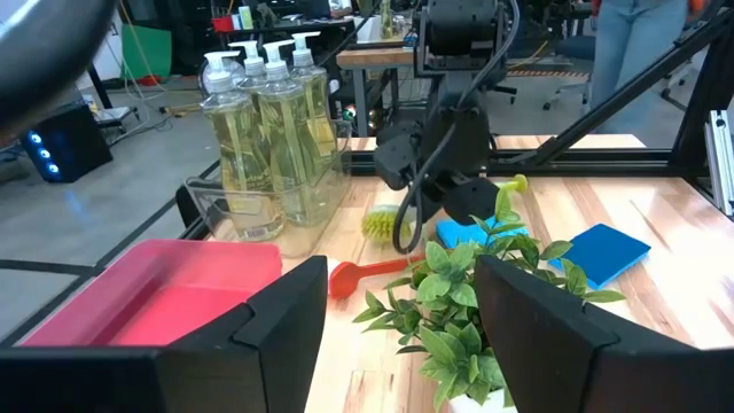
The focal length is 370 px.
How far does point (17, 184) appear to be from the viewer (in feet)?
9.574

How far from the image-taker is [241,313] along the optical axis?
6.9 cm

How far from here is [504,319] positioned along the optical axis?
0.287 feet

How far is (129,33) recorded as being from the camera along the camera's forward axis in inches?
177.96

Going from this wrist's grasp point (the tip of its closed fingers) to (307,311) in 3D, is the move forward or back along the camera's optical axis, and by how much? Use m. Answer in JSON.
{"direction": "back", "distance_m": 0.026}

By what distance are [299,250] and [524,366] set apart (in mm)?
438

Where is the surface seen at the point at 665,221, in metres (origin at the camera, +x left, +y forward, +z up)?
(-0.389, 0.483, -0.016)

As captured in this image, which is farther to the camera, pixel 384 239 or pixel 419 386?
pixel 384 239

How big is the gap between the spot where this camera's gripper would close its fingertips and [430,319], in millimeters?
130

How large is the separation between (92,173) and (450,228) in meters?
3.476

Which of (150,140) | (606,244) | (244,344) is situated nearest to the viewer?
(244,344)

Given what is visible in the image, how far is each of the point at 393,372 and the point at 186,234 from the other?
362 mm

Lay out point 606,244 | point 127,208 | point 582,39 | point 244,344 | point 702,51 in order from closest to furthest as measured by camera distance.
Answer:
point 244,344, point 606,244, point 702,51, point 127,208, point 582,39

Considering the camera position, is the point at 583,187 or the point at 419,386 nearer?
the point at 419,386

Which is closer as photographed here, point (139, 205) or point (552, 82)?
point (139, 205)

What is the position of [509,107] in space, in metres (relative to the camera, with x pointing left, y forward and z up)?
(-1.223, 3.230, 0.896)

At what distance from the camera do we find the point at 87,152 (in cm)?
300.0

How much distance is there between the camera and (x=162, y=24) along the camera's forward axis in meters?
4.564

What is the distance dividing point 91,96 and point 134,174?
177.6 centimetres

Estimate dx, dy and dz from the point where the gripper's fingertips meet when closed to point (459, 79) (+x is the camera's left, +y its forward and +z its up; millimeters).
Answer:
(-69, 216, 133)

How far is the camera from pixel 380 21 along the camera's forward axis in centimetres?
192.8

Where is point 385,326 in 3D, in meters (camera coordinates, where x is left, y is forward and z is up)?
(-0.011, 0.259, -0.081)

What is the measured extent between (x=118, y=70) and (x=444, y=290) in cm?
563.9

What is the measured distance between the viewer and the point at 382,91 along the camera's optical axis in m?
2.533

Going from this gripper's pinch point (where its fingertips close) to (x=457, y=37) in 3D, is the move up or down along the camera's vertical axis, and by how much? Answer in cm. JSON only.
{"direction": "up", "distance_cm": 17.2}

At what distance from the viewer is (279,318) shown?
0.222 feet

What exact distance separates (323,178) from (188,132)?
3.667m
